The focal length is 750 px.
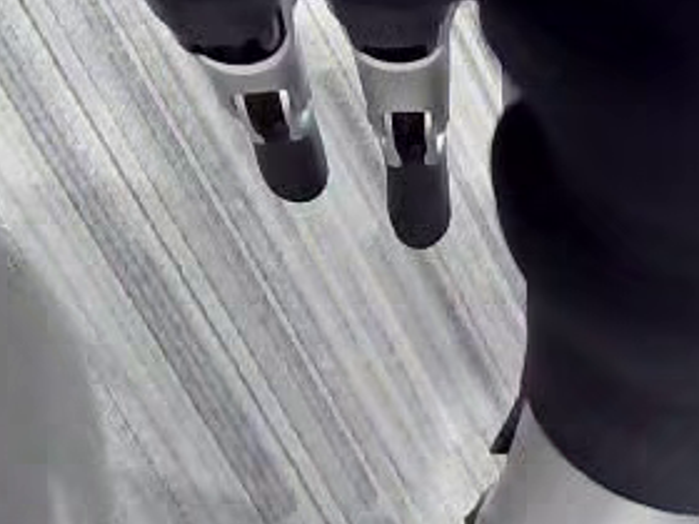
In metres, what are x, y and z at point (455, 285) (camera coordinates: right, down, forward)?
(0.096, 0.022, 0.690)

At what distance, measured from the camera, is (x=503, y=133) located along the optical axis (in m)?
0.063

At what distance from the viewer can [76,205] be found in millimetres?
618

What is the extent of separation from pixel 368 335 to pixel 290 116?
501 mm

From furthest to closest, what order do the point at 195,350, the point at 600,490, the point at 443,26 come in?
the point at 195,350 → the point at 443,26 → the point at 600,490

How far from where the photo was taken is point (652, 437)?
0.067m

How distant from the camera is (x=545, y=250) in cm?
6.1

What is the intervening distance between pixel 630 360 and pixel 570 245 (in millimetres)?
11

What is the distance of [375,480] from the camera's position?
0.645 m

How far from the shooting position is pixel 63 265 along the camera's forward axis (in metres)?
0.610

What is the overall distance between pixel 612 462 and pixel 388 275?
0.602 meters

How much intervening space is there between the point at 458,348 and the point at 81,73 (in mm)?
363

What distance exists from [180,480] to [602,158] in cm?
60.0

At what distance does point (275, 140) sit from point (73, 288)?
467 mm

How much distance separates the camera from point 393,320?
0.669 m

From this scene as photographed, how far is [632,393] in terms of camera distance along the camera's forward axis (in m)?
0.063

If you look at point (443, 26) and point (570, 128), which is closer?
point (570, 128)

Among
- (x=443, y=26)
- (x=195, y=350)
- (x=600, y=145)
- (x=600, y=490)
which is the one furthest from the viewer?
(x=195, y=350)

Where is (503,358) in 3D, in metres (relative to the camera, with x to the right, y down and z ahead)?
(0.141, 0.090, 0.693)

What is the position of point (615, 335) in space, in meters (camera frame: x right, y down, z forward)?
(0.022, 0.006, 0.060)

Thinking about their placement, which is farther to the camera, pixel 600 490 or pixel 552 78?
pixel 600 490

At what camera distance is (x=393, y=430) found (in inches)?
25.81
